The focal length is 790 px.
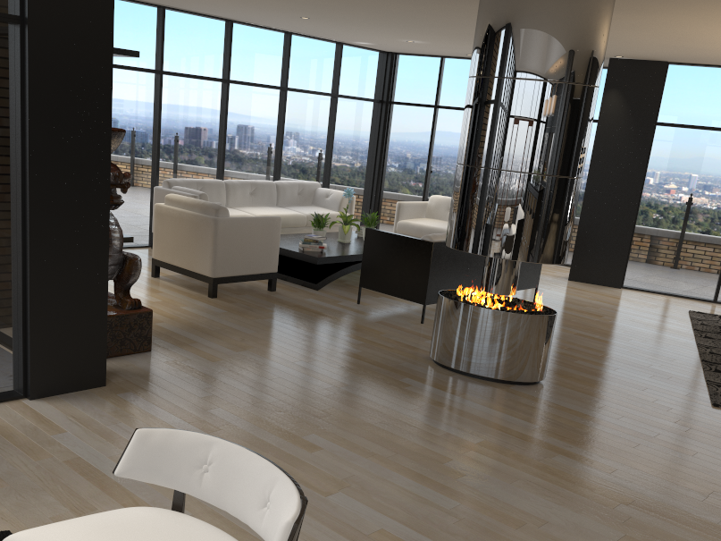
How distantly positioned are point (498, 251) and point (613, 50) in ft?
15.4

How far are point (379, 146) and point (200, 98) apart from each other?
3355 mm

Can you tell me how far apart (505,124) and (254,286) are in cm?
347

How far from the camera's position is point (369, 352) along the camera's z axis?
6099mm

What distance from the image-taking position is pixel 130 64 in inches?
354

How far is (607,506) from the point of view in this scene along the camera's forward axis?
12.7 ft

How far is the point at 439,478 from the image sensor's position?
3.97 m

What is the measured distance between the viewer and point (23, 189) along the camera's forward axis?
419 cm

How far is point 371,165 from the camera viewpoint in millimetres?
12374

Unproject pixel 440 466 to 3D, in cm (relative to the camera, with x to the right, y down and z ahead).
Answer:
(43, 104, 413)

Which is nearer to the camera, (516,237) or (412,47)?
(516,237)

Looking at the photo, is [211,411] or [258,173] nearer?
[211,411]

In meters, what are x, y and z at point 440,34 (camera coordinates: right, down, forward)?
(0.90, -2.64, 9.26)

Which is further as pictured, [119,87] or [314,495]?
[119,87]

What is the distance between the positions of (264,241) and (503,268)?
2755 mm

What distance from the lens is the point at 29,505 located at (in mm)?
3227

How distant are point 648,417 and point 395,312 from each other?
2.80 m

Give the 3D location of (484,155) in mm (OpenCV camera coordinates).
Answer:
(845, -780, 5546)

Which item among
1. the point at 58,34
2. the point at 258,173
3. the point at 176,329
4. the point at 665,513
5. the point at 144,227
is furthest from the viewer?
the point at 258,173

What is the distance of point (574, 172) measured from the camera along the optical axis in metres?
5.45

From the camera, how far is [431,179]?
1220cm

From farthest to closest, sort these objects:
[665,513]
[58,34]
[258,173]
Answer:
[258,173] > [58,34] > [665,513]

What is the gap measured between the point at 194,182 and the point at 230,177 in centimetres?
89
